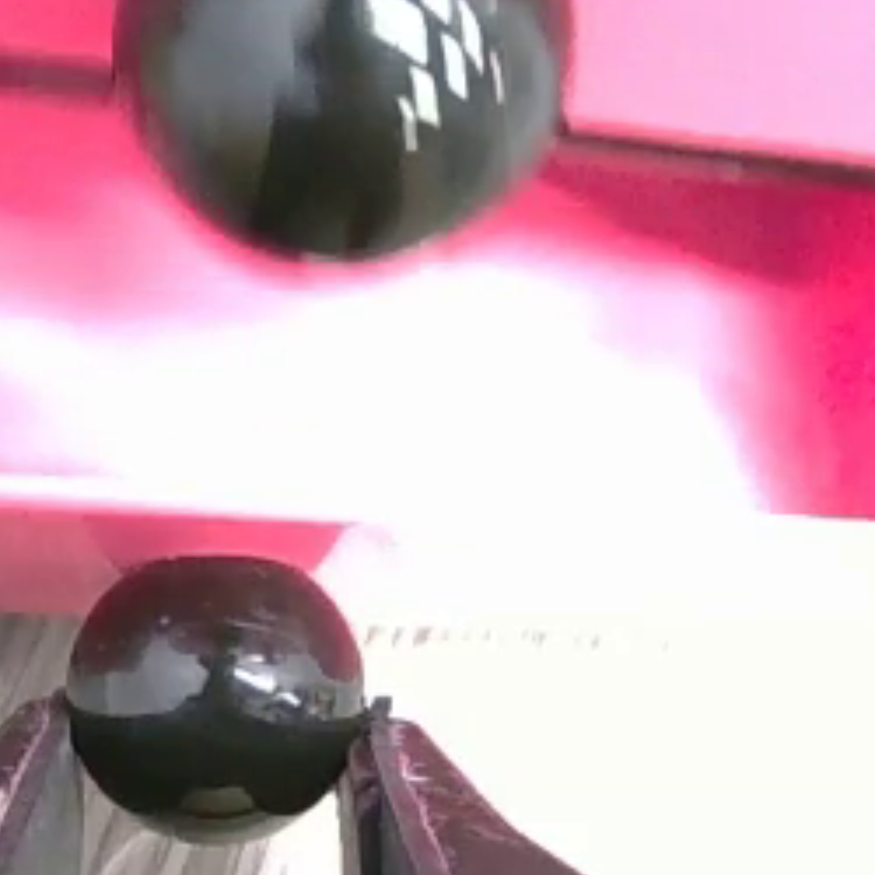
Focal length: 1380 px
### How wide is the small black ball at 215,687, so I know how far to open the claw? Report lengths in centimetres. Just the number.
2.9

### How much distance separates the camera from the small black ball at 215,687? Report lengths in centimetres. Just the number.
13.0

